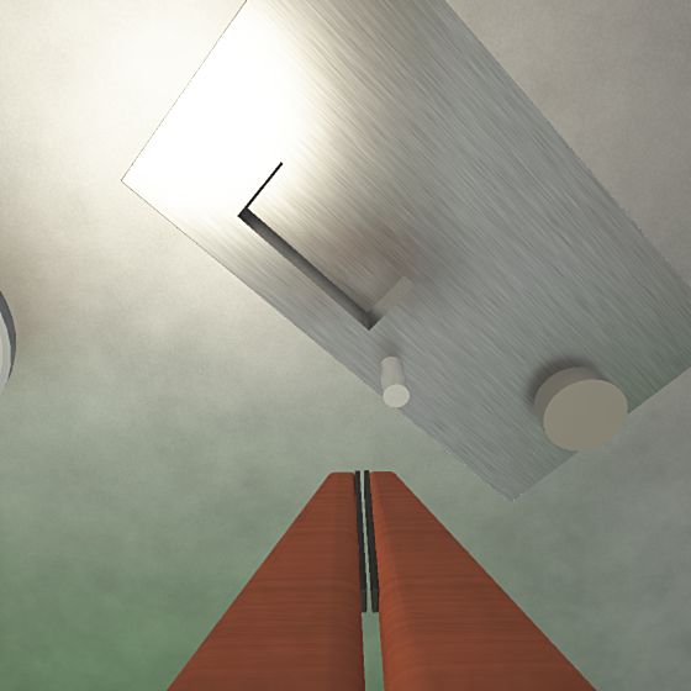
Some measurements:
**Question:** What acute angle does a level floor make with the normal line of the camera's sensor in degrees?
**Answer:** 67

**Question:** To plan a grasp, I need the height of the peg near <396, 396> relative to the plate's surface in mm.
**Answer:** 23

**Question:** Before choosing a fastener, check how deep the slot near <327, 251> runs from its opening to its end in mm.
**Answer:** 20

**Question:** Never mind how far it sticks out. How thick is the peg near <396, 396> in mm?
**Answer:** 9

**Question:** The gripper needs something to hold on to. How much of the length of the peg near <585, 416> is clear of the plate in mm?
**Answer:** 11

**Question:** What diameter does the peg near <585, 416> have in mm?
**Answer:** 31

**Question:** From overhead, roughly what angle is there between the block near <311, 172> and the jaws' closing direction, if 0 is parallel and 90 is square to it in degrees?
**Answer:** 43

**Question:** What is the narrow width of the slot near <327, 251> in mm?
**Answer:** 24

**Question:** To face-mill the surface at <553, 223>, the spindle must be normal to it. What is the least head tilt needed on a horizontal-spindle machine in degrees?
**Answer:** 90

